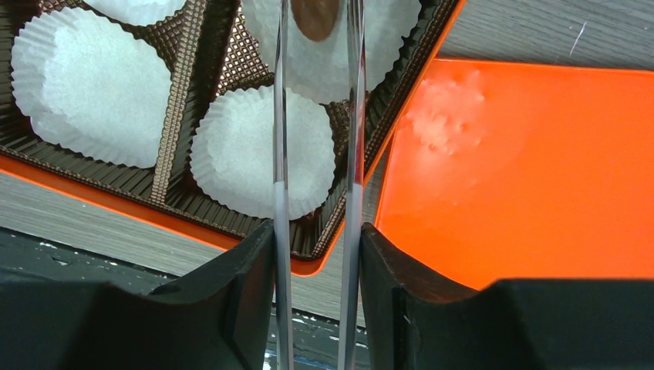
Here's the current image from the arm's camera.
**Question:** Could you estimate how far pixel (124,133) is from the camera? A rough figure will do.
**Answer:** 0.22 meters.

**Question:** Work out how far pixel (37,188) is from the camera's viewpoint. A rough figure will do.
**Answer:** 0.26 meters.

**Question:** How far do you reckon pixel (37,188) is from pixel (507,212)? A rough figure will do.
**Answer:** 0.36 meters.

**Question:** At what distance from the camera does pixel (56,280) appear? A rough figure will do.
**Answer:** 0.31 meters.

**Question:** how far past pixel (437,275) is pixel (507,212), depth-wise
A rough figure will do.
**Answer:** 0.15 meters.

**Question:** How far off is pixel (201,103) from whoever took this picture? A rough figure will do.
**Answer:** 0.19 meters.

